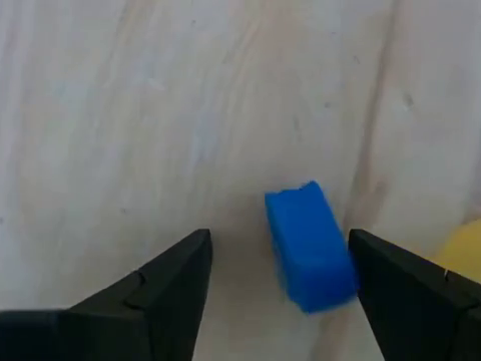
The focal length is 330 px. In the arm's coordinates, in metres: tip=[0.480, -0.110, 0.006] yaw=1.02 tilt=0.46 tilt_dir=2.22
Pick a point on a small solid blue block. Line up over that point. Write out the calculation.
Small solid blue block: pixel (309, 250)
Going straight down, the gripper lands at: (277, 240)
Error right in the image ~ 0.006 m
Error up in the image ~ -0.001 m
Image right, in the arm's axes = (cos(yaw), sin(yaw)) = (cos(1.02), sin(1.02)) = (0.523, 0.852)
Image up, in the arm's axes = (-sin(yaw), cos(yaw)) = (-0.852, 0.523)
Move = error right * image right + error up * image up = 0.006 * (0.523, 0.852) + (-0.001) * (-0.852, 0.523) = (0.004, 0.005) m
Goal = tip + move = (0.480, -0.110) + (0.004, 0.005) = (0.484, -0.105) m
Length of the move = sqrt(0.004**2 + 0.005**2) = 0.006 m
Lined up before the move (within 0.02 m)? 0.006 < 0.02, so yes
